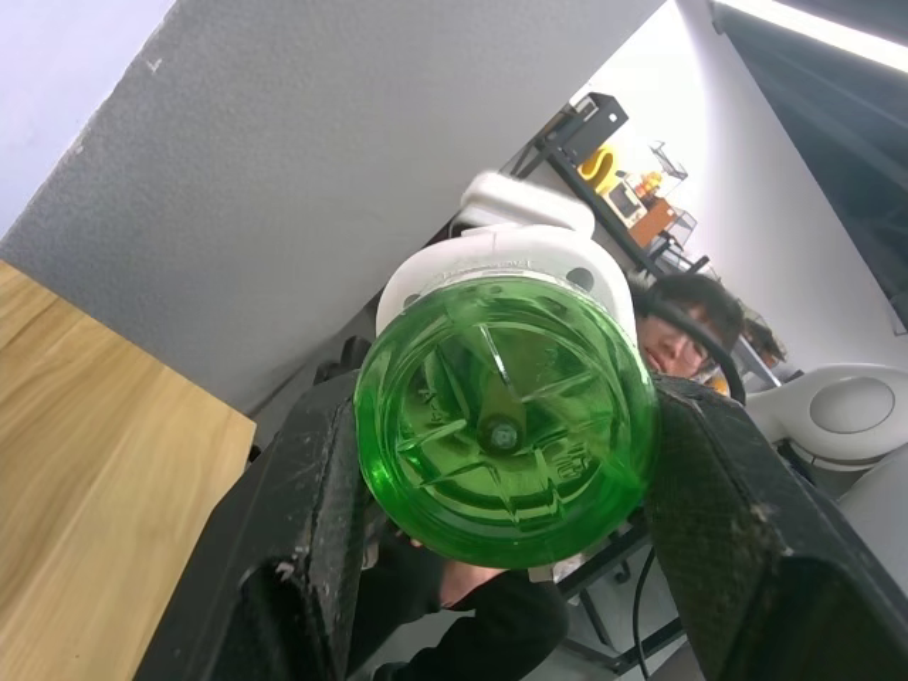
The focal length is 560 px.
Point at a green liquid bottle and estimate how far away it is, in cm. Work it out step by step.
Pixel: (505, 403)
Edge pixels: (356, 422), (654, 422)
Apparent span = 654 - 356 = 298 px
Physical span: about 4.4 cm
Depth = focal length * physical span / apparent span = 560 * 4.4 / 298 = 8.3 cm
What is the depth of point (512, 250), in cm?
13.6
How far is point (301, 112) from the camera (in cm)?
67.1
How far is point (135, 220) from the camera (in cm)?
68.2
